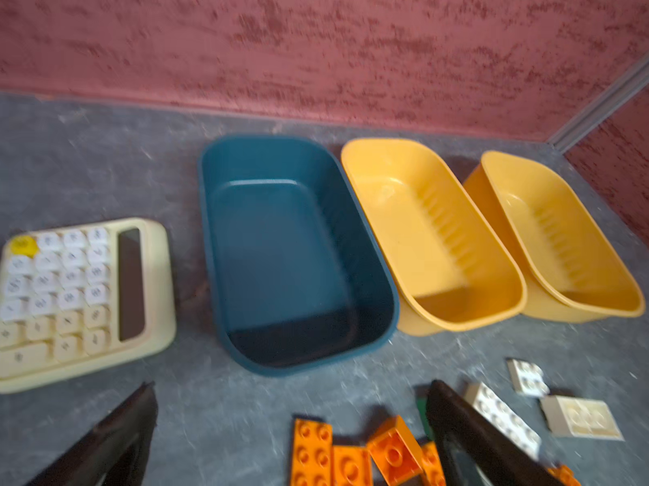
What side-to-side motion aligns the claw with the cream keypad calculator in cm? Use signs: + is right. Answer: -16.9
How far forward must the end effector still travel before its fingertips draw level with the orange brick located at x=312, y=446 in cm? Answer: 6.7
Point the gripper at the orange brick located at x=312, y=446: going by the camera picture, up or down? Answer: down
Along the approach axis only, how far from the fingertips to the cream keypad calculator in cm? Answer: 10.9
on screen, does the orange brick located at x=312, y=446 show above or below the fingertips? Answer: Below
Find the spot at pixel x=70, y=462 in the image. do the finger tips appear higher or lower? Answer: Higher
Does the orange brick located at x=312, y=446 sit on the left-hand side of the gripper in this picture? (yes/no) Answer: No
